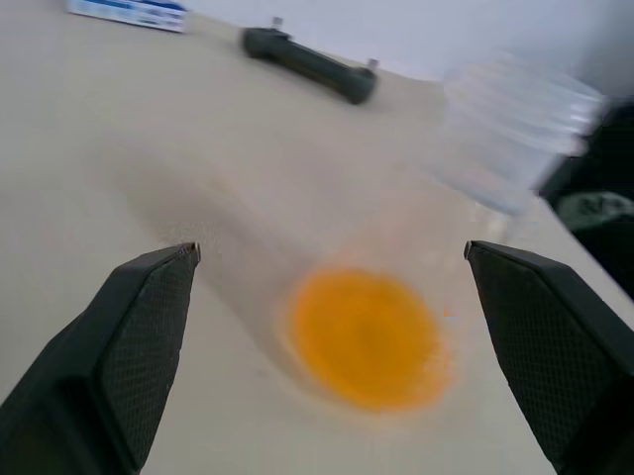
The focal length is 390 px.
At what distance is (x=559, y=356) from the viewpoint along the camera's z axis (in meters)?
0.065

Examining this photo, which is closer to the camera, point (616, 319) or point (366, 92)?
point (616, 319)

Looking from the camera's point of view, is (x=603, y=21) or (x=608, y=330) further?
(x=603, y=21)

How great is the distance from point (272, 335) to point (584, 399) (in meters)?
0.178

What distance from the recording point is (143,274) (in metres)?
0.072

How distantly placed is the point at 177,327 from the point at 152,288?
0.017 metres

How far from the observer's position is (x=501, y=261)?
85mm

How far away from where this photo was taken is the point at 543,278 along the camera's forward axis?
71 millimetres

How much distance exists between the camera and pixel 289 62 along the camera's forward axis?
0.580 metres

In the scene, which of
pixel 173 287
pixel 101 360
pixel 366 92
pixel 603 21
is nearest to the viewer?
pixel 101 360

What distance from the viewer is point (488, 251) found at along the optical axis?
0.092 meters

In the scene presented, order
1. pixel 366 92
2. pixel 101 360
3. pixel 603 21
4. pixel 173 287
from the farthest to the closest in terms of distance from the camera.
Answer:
pixel 603 21 → pixel 366 92 → pixel 173 287 → pixel 101 360

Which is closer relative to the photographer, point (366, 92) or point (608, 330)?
point (608, 330)

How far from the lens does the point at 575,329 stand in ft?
0.203

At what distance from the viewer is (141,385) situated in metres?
0.066

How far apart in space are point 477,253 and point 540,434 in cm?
4.1

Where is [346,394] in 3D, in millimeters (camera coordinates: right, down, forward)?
(18, 84, 206)

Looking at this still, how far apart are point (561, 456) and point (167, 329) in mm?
75

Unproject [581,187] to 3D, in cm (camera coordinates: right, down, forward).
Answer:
(57.1, -10.4, 81.9)

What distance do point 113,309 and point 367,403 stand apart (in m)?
0.172

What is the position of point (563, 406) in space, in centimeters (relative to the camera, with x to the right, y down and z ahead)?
(4.2, 2.8, 6.4)

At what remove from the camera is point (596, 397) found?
0.190ft
